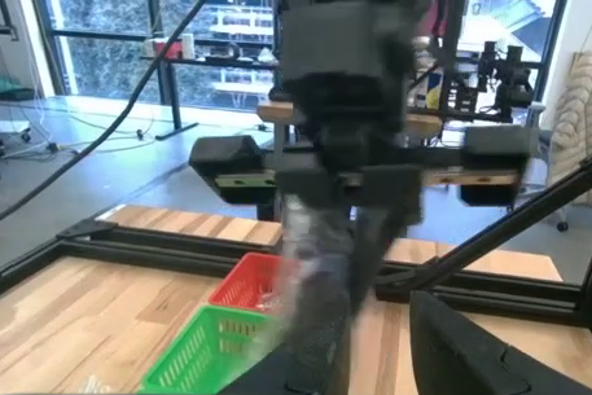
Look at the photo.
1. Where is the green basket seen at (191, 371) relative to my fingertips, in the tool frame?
15.7 centimetres left, 19.6 centimetres down, 22.7 centimetres forward
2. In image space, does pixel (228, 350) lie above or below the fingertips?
below
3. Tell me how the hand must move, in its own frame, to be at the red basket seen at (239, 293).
13.8 centimetres left, 17.4 centimetres down, 34.1 centimetres forward
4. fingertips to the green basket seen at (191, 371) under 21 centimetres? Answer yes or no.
no
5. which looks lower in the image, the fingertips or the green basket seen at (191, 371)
the green basket seen at (191, 371)
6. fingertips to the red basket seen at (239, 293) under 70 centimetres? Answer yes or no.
yes
